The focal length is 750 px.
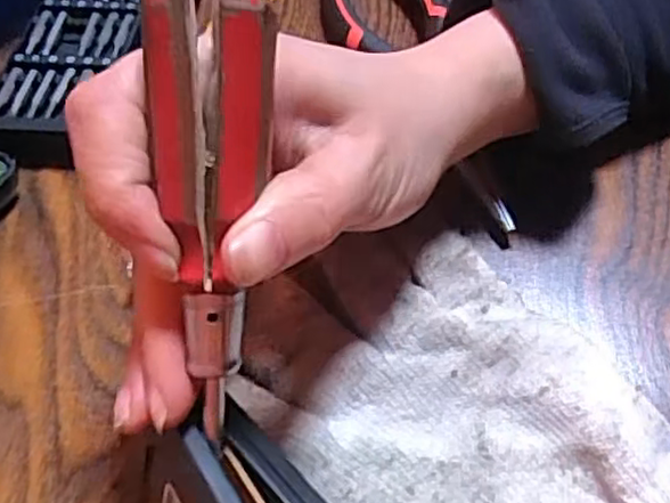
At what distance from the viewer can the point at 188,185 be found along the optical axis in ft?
0.521

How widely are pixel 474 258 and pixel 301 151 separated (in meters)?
0.090

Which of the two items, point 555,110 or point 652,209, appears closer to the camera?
point 555,110

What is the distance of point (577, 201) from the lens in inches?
11.15

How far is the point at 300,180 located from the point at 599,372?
4.53 inches

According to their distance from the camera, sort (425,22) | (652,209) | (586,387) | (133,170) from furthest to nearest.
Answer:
(425,22), (652,209), (586,387), (133,170)

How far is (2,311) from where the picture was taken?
0.271m

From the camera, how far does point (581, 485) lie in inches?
8.33

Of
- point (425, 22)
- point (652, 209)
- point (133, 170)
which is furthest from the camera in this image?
point (425, 22)

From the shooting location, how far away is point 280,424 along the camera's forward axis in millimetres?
229

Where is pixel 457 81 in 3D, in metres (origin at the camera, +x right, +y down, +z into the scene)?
(0.038, -0.052, 0.221)

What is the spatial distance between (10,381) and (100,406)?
3.0 centimetres

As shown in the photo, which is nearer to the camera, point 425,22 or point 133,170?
point 133,170

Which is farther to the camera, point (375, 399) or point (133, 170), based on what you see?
point (375, 399)

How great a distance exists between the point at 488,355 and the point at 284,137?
96 mm

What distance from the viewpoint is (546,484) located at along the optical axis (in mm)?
214

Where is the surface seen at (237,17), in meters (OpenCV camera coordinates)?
(-0.018, -0.047, 0.151)

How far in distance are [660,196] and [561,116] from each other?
0.070 m

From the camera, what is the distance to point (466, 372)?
23.2cm

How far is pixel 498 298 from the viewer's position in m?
0.247

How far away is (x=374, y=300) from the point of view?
24.5 centimetres

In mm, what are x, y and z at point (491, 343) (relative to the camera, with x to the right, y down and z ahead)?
(50, 29, 233)

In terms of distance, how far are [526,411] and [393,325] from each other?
0.158ft
